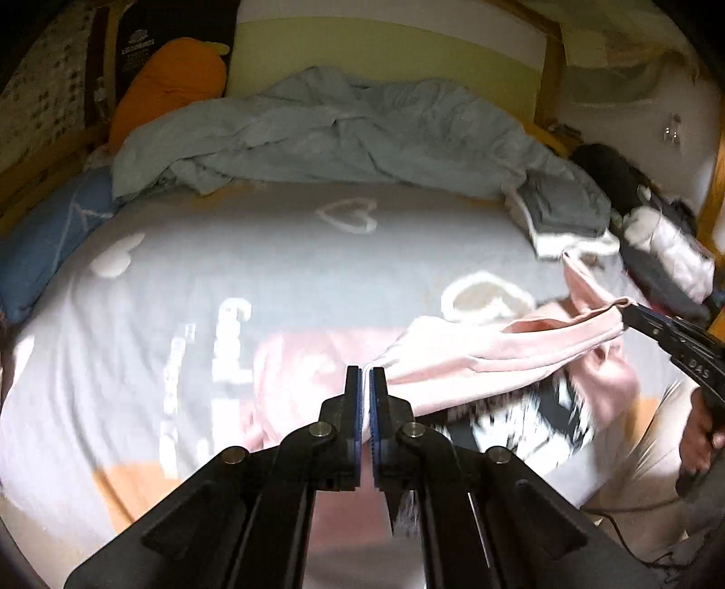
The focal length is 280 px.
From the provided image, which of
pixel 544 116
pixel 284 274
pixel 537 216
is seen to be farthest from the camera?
pixel 544 116

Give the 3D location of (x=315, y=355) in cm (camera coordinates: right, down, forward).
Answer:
(-3.9, 4.5, 23.3)

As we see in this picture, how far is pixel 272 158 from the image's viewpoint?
0.566 meters

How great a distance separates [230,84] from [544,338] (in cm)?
117.5

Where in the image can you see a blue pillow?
(50, 236)

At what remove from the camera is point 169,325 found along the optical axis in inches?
9.40

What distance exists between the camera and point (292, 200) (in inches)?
19.41

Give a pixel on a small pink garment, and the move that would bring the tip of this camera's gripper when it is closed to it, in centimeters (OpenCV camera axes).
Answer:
[499, 358], offset (8.7, 0.1, 2.8)

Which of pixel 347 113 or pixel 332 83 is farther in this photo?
pixel 332 83

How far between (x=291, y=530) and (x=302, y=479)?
0.016 metres

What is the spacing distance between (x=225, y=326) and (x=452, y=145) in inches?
28.82

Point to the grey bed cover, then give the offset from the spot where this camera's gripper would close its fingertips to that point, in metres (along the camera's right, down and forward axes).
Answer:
(272, 272), offset (-0.105, -0.071, 0.189)

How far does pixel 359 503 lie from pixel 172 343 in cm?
21.7

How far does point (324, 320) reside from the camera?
272mm

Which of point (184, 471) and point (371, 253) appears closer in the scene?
point (184, 471)

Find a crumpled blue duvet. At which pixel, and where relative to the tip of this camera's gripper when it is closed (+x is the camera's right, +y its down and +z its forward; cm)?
(340, 136), offset (-4.9, -43.0, 44.9)

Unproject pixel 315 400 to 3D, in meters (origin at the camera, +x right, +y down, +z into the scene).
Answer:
(-0.034, 0.072, 0.195)

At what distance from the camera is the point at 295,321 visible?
0.266 m

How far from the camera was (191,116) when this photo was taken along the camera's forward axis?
0.495 m

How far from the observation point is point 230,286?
0.967 ft

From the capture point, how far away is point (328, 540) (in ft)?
0.427
